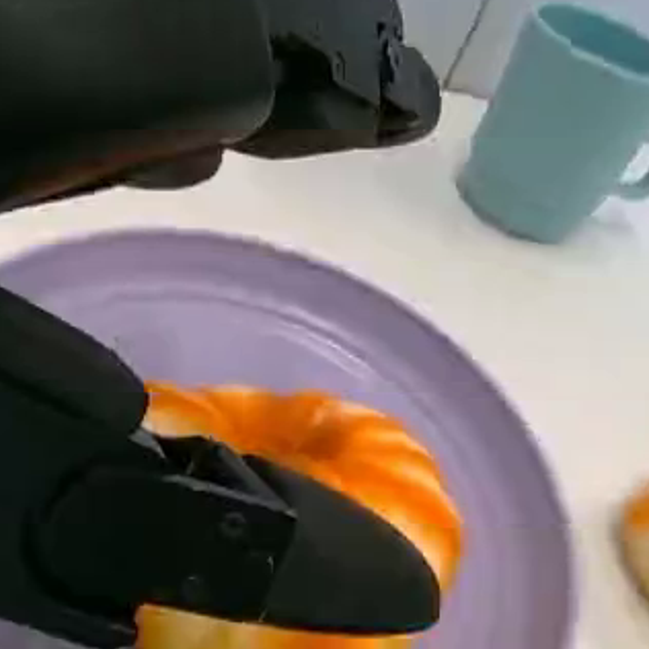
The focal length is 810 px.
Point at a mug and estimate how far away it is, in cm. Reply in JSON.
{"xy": [588, 85], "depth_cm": 34.9}
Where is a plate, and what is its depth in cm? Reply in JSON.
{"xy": [196, 307], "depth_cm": 29.0}
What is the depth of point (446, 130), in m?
0.478
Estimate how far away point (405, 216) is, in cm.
39.2
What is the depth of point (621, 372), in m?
0.349
